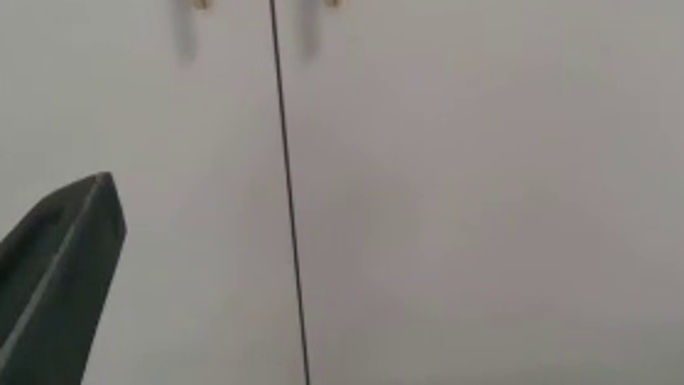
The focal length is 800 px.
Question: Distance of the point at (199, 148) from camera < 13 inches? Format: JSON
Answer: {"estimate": false}

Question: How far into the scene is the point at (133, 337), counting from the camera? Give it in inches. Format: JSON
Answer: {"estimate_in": 26.2}

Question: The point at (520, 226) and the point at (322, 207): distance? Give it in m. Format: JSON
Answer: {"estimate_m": 0.153}

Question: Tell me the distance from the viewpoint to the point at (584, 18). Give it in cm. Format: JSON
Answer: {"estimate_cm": 51.4}

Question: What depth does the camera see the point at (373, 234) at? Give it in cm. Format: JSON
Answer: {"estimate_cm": 60.7}

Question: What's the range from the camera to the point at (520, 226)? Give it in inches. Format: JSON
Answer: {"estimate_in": 23.8}

